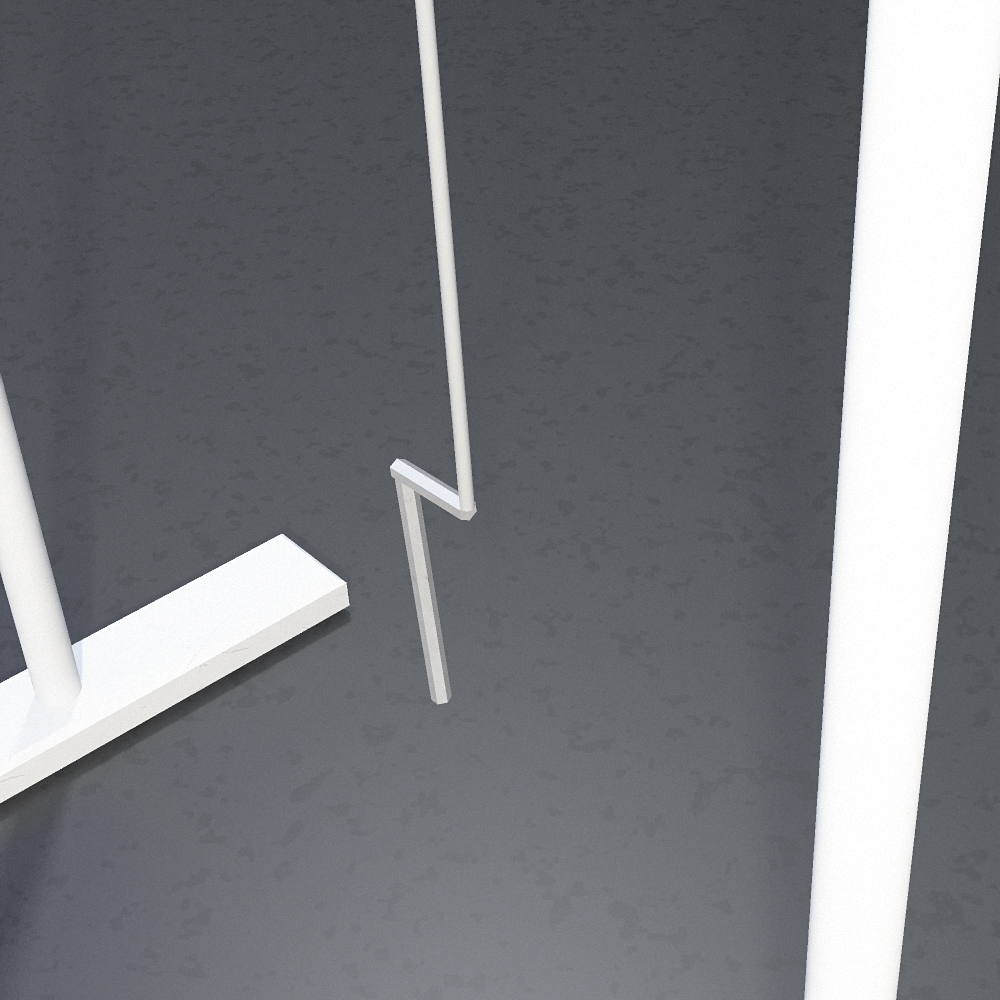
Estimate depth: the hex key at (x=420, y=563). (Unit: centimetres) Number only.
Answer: 28.4
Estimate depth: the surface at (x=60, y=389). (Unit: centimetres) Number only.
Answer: 60.9
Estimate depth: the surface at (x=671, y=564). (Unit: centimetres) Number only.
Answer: 51.9
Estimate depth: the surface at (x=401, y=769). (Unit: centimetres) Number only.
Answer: 46.1
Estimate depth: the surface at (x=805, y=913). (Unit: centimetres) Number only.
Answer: 41.8
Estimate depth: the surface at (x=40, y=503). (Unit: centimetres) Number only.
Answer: 55.9
